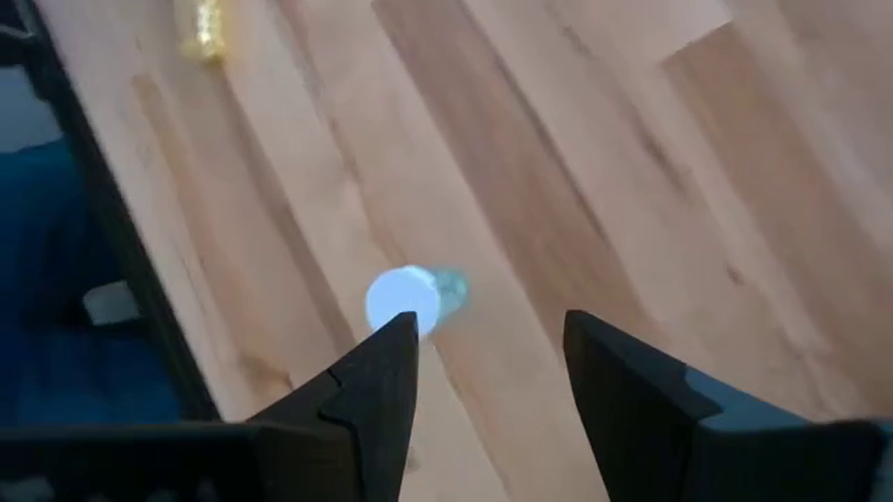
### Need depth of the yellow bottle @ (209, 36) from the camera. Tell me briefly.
Somewhere near 243 mm.

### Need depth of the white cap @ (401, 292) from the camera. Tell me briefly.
Somewhere near 163 mm.

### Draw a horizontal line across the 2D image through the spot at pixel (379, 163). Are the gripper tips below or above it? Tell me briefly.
In the 2D image, the gripper tips are below the spot at pixel (379, 163).

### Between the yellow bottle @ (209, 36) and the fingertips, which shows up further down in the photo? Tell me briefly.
The fingertips are further down in the photo.

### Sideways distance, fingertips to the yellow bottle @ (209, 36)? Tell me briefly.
Best guess: 144 mm to the left.

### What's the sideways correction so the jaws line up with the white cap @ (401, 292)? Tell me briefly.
Approximately 30 mm to the left.

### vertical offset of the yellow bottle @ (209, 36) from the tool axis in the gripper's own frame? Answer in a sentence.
Moving 79 mm up aligns it.

